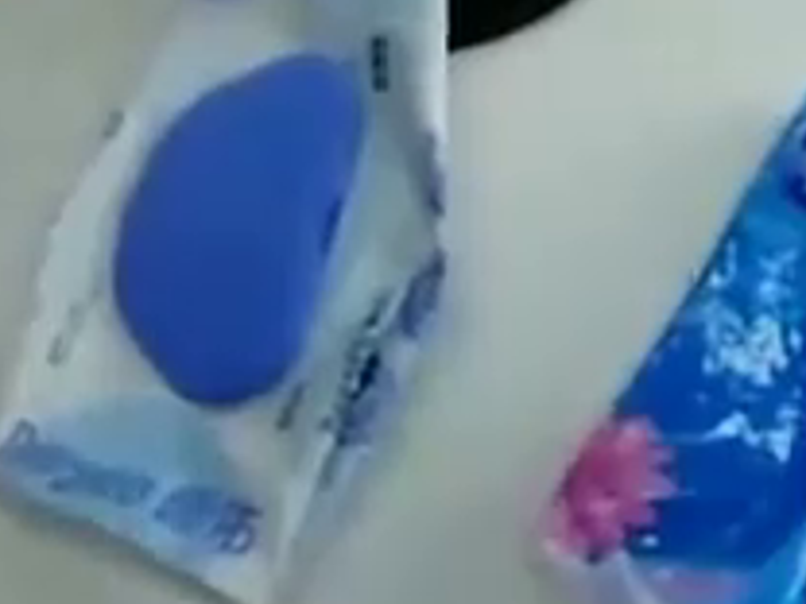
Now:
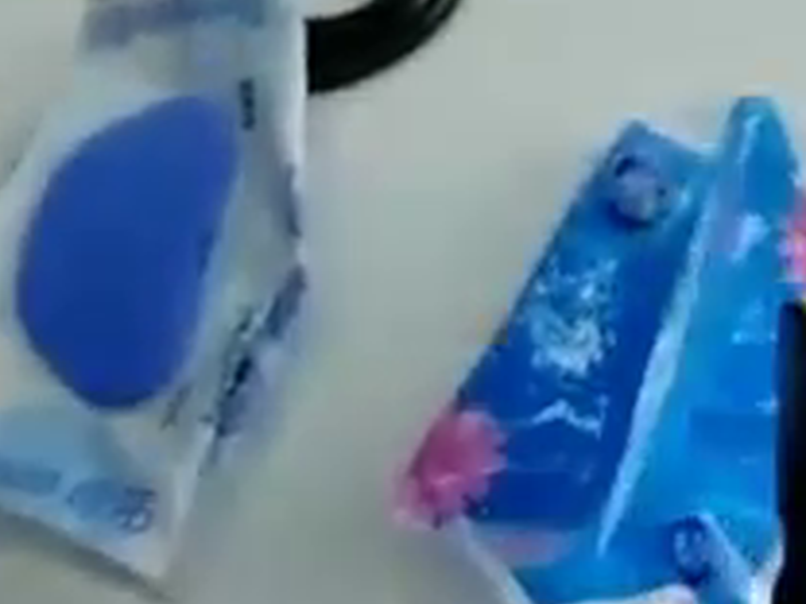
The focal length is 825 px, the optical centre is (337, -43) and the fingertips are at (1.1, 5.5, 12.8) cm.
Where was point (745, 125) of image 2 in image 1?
out of view
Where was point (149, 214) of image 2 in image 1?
[263, 186]
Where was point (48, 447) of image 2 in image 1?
[141, 449]
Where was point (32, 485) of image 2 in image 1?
[121, 494]
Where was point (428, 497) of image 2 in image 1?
[581, 525]
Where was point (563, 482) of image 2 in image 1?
[739, 510]
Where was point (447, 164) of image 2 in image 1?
[607, 133]
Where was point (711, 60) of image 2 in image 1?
out of view
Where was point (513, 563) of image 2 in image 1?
out of view
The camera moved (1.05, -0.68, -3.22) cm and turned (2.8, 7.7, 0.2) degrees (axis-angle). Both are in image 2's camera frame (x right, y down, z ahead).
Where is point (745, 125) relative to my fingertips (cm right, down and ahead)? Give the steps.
Match in image 1: out of view, so can't triangulate
Estimated depth ≈ 17.6 cm
Right of the camera ≈ 9.7 cm
Down from the camera ≈ 4.0 cm
From the fingertips = (right, down, depth) − fingertips = (9.7, 4.0, 17.6) − (1.1, 5.5, 12.8) = (8.6, -1.5, 4.8) cm
Would the fingertips close on that exact spot? no
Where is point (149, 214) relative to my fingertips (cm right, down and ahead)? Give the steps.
Match in image 1: (263, 186)
Lens distortion: too large to triangulate
Estimated depth ≈ 25.5 cm
Right of the camera ≈ -6.2 cm
Down from the camera ≈ 8.4 cm
From the fingertips = (right, down, depth) − fingertips = (-6.2, 8.4, 25.5) − (1.1, 5.5, 12.8) = (-7.3, 2.9, 12.7) cm
Would the fingertips close on that exact spot? no
